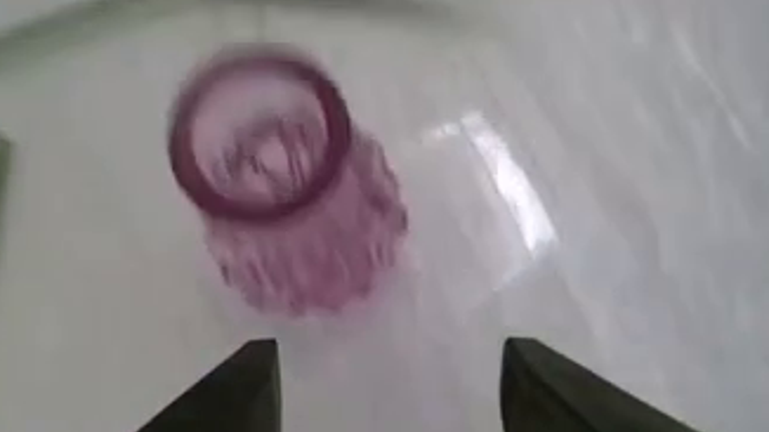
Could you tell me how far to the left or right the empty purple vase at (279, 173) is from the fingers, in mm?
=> For the empty purple vase at (279, 173): 19mm to the left.
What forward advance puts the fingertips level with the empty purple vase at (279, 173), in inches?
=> That'd be 2.2in.
